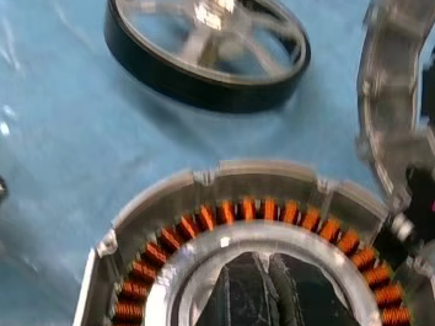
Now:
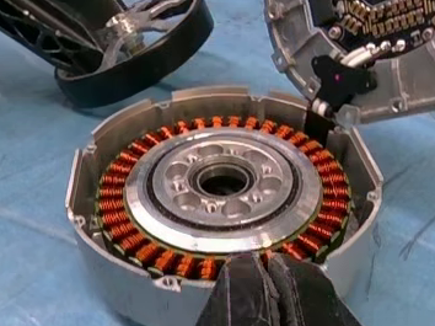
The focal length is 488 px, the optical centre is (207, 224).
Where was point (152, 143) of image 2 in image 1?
[188, 234]
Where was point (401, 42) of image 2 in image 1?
out of view
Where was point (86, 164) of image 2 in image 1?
[103, 267]
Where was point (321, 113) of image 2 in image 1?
[402, 237]
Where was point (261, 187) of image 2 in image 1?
out of view
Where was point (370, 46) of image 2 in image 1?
out of view
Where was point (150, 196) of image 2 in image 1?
out of view
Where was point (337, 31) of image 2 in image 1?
out of view
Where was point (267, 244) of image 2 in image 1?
out of view
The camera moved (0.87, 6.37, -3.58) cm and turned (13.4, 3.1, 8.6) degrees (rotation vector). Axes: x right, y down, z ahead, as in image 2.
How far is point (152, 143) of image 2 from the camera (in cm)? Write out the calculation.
Match in image 1: (188, 234)
Lens distortion: small
Without the rotation = (188, 234) rotated by (-13.4, -3.1, -8.6) degrees = (171, 356)
Disparity in y = 356 - 143 = 213 px
Pixels from centre = 356 - 224 = 132 px
Depth = (focal length * move down - pixels from centre * move ahead) / disparity = (488 * 6.37 - 132 * (-3.58)) / 213 = (3108.56 - (-472.56)) / 213 = 3581.12 / 213 = 16.8 cm
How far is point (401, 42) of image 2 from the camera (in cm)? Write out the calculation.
Match in image 1: out of view, so can't triangulate
Depth by eye ~ 14.7 cm
